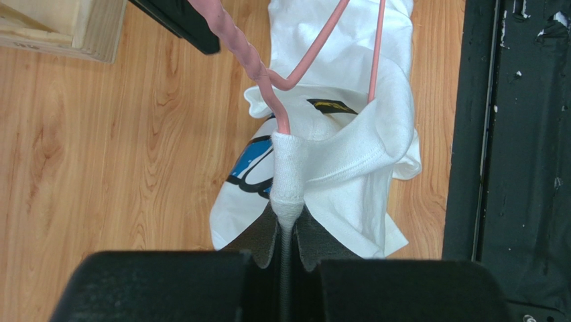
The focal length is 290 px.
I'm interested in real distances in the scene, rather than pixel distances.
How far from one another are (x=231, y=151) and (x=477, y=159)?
0.292 meters

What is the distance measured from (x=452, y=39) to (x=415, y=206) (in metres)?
0.195

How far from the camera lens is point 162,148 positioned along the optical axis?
392 millimetres

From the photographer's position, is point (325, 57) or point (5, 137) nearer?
point (325, 57)

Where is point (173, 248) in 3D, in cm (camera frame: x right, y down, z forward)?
(-15.5, 11.3, 38.4)

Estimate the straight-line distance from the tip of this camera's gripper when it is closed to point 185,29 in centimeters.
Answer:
13.7

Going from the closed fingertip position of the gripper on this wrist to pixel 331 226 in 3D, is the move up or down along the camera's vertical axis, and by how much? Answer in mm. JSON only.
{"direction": "down", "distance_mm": 23}

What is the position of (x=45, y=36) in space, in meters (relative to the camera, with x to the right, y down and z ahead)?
(-0.317, -0.164, 0.371)

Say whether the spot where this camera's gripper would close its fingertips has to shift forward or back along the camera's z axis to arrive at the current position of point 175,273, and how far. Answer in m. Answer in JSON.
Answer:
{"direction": "back", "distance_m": 0.117}

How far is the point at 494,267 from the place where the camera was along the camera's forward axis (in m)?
0.312

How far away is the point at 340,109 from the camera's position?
0.880ft

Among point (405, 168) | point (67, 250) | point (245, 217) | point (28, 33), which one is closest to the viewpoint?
point (245, 217)

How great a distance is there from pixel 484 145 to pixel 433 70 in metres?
0.103

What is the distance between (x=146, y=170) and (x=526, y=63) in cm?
47.8

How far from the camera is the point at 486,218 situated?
0.316 meters

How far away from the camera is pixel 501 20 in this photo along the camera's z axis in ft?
1.051

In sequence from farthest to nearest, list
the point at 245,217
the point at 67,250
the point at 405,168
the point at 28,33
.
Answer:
the point at 67,250 > the point at 28,33 > the point at 405,168 > the point at 245,217

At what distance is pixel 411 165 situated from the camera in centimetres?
31.1

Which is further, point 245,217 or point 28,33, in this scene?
point 28,33

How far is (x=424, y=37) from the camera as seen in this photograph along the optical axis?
0.335m

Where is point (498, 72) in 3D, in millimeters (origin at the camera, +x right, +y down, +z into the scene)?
(232, -101, 318)

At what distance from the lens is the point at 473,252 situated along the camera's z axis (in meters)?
0.320

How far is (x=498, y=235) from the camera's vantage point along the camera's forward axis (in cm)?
31.2

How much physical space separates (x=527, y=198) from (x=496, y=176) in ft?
0.123

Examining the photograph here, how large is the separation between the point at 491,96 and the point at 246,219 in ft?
0.991

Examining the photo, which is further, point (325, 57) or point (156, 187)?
point (156, 187)

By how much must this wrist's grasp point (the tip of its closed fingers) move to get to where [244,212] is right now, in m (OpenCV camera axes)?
(-0.045, 0.032, 0.148)
